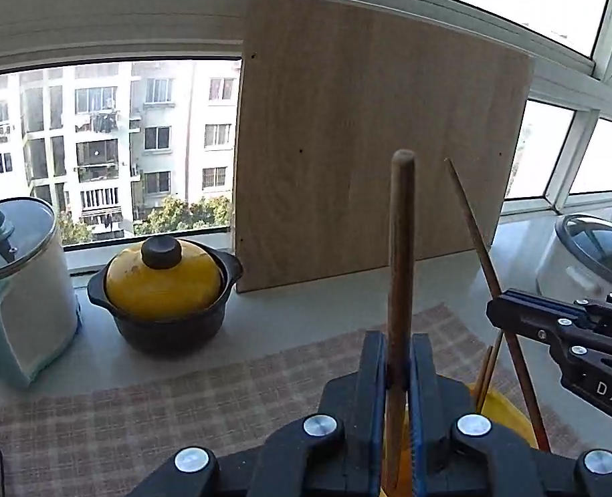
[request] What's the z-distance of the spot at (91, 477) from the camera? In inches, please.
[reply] About 12.8 inches
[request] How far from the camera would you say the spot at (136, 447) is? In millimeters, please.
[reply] About 368 millimeters
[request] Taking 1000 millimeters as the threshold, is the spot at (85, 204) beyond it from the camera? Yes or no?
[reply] No
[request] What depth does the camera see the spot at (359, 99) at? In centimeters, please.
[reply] About 54.8 centimeters
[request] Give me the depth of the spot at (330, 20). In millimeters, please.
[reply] About 477 millimeters
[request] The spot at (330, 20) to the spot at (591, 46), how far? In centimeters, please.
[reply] About 86.0 centimeters
